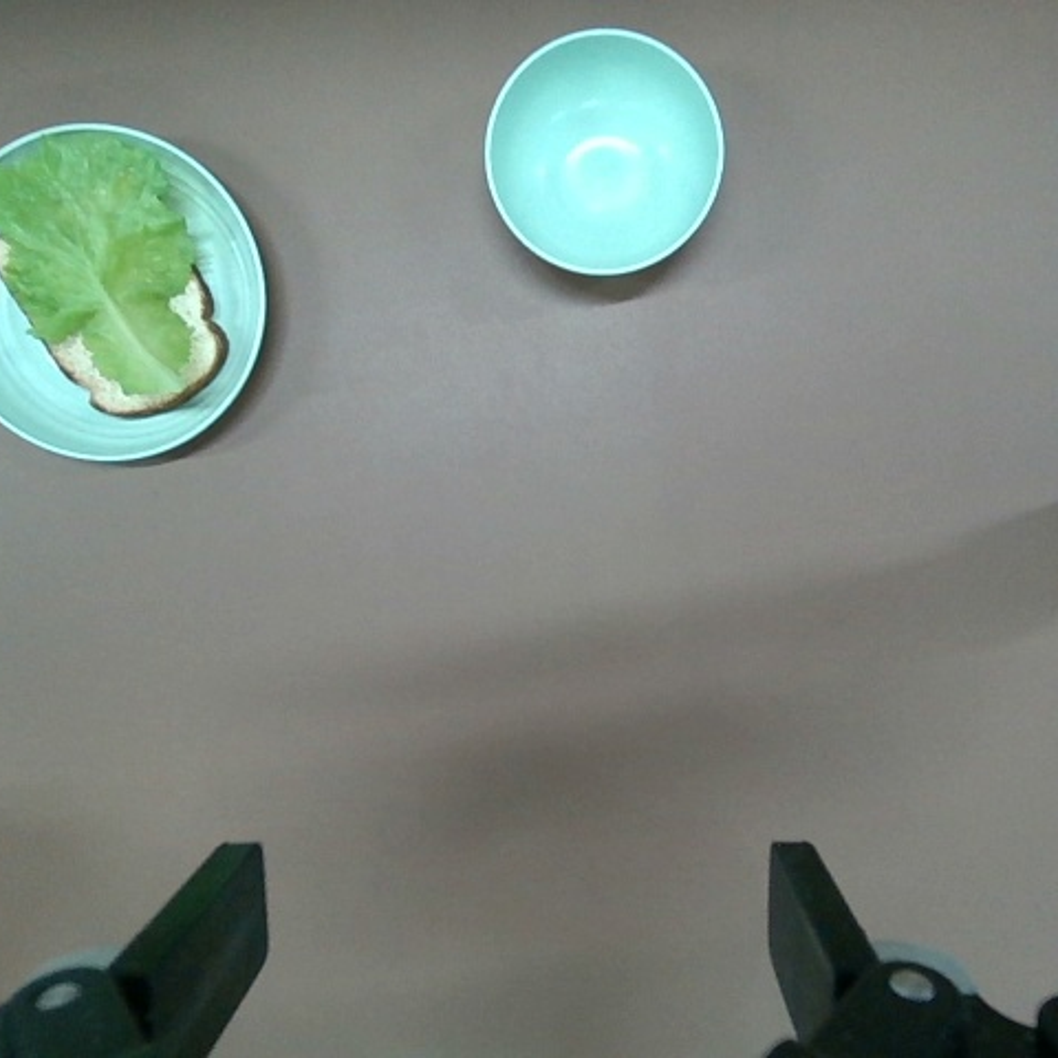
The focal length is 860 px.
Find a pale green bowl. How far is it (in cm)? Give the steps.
Pixel: (602, 153)
Edge pixels: (486, 152), (724, 152)
Size in pixels = 724 − 486 = 238 px
True size ≈ 13.6 cm
Depth = focal length × true size ÷ size in pixels = 860 × 13.6 ÷ 238 = 49.1 cm
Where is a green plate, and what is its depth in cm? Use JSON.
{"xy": [1, 362], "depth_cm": 52.8}
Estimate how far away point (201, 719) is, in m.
0.57
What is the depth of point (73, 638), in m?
0.56
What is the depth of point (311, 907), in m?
0.58
